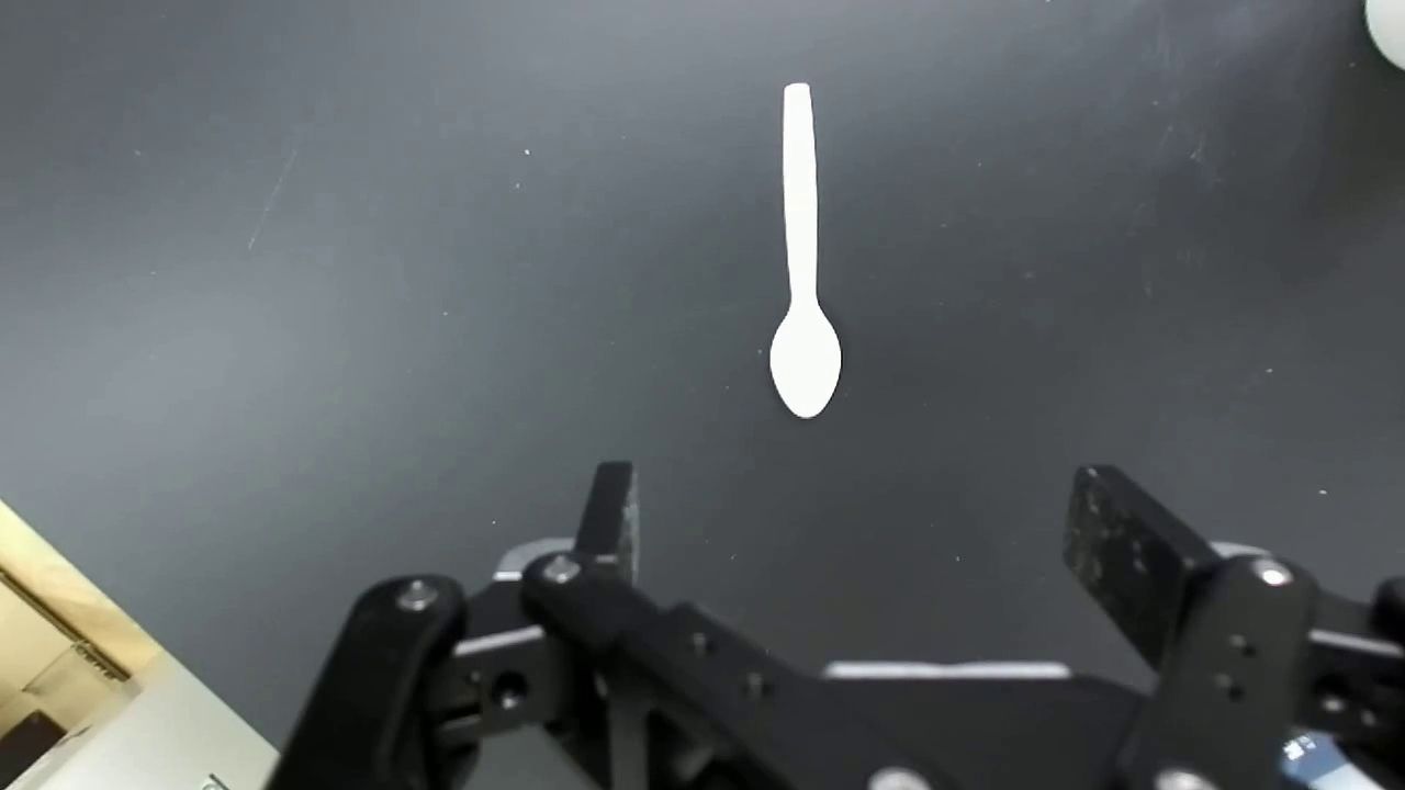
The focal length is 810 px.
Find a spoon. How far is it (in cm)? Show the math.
Position in the image: (807, 341)
Edges: (805, 85), (805, 418)
Size in the image = 418 - 85 = 333 px
Actual size ~ 14.9 cm
Depth = focal length * actual size / size in the image = 810 * 14.9 / 333 = 36.2 cm
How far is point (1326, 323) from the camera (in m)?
0.354
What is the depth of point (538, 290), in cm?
37.3
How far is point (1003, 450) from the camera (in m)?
0.385
